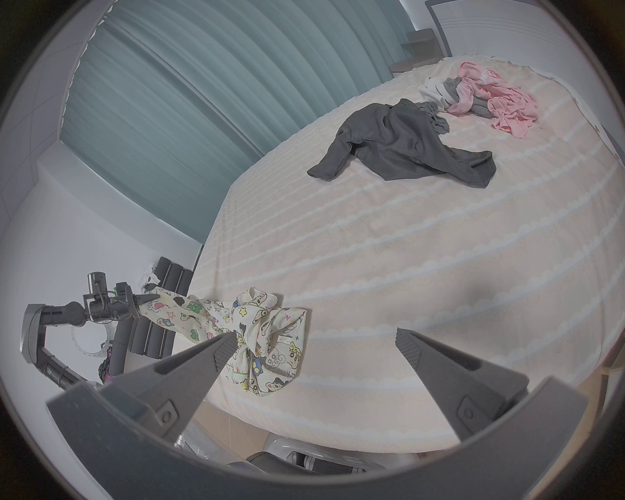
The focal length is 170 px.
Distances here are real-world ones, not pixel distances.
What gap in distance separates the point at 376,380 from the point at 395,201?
32.0 cm

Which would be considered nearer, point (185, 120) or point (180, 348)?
point (180, 348)

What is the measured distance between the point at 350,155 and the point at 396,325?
0.493 metres

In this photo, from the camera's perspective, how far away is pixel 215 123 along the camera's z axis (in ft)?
3.595

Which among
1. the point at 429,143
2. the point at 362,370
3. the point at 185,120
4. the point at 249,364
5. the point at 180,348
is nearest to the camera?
the point at 362,370

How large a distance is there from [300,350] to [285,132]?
155.5 centimetres

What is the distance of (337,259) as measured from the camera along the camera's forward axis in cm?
33.5

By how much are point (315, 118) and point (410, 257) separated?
1.443m

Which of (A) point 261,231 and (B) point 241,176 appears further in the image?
(B) point 241,176

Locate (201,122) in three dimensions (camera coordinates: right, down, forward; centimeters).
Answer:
(-94.3, -109.1, 105.9)

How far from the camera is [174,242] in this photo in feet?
6.362

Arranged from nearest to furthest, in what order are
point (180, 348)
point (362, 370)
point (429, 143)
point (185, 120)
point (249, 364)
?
point (362, 370), point (429, 143), point (249, 364), point (180, 348), point (185, 120)

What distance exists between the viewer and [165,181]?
143.1cm

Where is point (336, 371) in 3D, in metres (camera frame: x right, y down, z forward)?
(0.039, 0.190, 0.228)

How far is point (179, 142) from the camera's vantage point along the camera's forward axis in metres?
1.147

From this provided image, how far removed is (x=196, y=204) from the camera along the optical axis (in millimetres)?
1768

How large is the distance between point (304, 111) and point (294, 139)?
0.432m

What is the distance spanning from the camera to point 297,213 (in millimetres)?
500

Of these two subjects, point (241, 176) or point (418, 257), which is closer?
point (418, 257)

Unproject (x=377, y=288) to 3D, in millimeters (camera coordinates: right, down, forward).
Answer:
(107, 63, 260)

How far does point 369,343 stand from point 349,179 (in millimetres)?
394

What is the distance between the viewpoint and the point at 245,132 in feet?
3.965

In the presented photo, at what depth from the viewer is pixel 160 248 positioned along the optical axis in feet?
5.703
